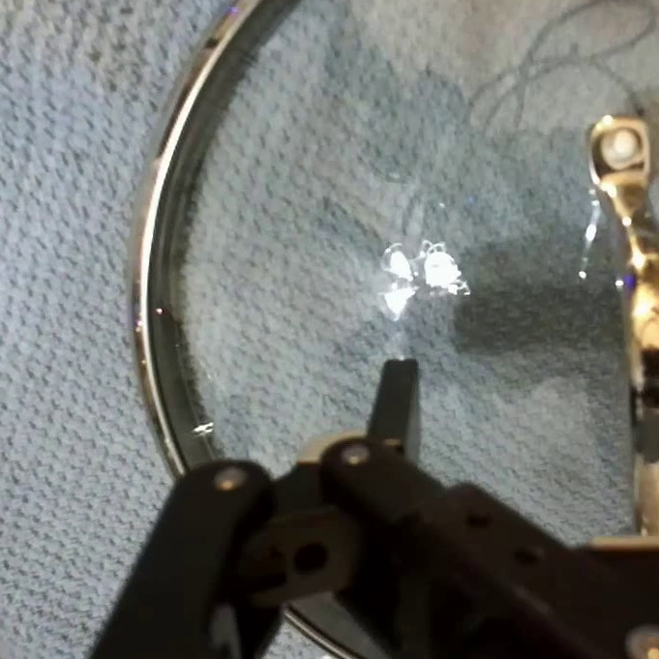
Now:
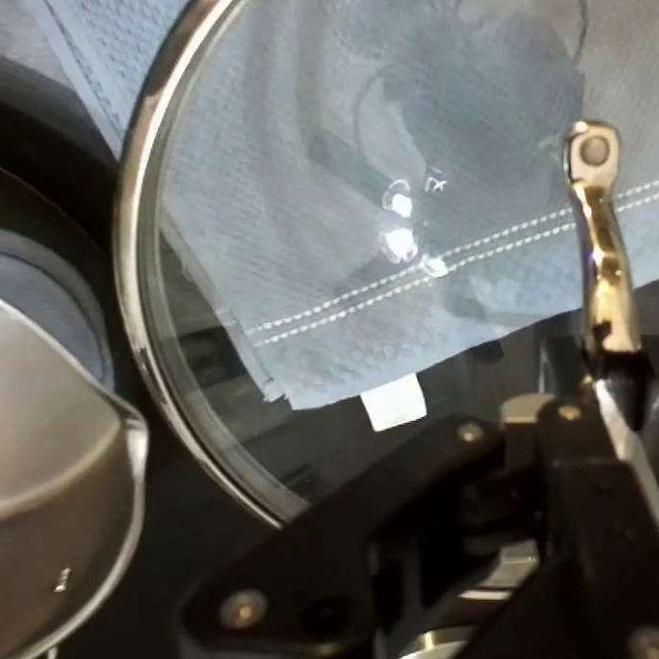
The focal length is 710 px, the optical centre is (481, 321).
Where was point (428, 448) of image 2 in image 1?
on the gripper
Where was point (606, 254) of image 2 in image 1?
moved
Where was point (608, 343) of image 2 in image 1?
moved
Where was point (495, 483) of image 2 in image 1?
on the gripper
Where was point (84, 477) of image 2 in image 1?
out of view
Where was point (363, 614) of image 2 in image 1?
on the gripper
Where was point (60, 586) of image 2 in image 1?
out of view
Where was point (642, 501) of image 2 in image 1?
on the gripper
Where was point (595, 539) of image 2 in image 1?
on the gripper
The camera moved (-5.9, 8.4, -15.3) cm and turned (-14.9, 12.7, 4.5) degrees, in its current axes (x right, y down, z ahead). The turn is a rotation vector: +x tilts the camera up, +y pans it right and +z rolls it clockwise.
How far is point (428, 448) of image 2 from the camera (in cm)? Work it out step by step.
Match in image 1: it moves with the camera, so can't triangulate
Estimated depth: about 11.6 cm
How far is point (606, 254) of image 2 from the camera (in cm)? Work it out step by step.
Match in image 1: it moved, so can't triangulate
Estimated depth: about 17.1 cm
